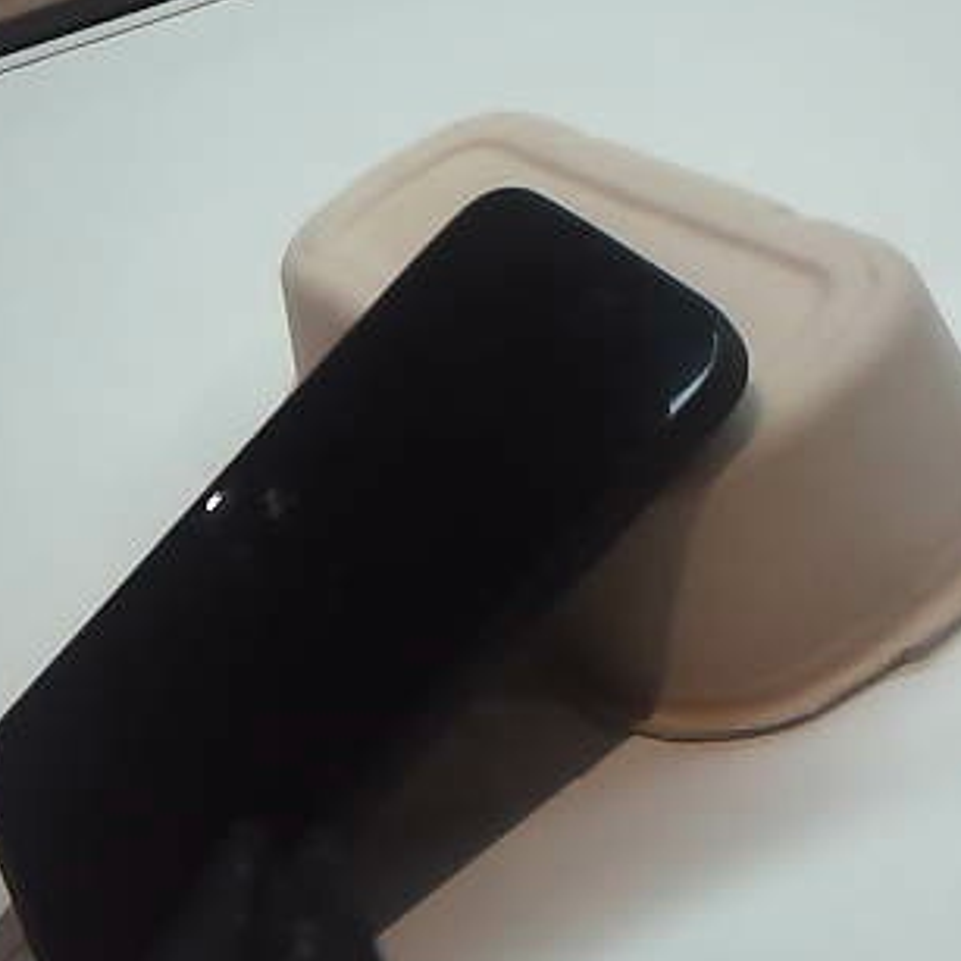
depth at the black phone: 252 mm
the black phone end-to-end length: 161 mm
